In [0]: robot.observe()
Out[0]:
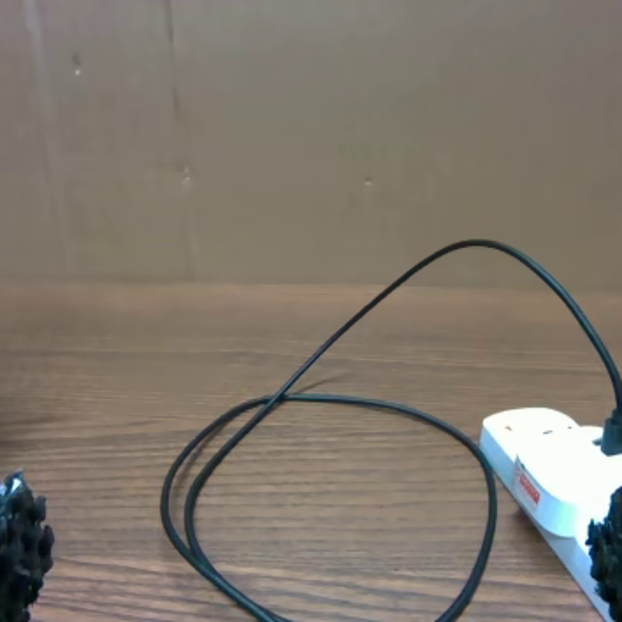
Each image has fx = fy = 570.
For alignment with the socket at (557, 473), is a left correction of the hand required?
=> No.
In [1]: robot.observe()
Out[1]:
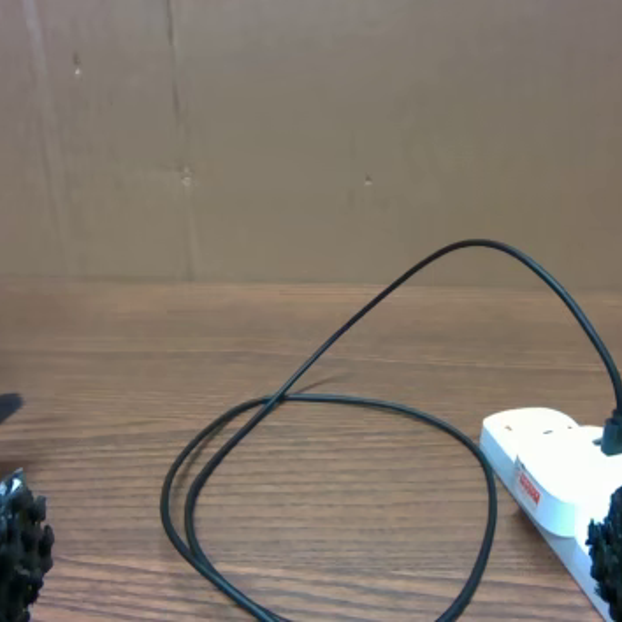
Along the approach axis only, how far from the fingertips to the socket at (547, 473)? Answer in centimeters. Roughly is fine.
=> 16 cm.
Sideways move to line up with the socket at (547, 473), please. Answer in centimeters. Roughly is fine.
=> Right: 11 cm.
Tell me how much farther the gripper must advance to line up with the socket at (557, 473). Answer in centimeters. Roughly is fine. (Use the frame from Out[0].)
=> 16 cm.
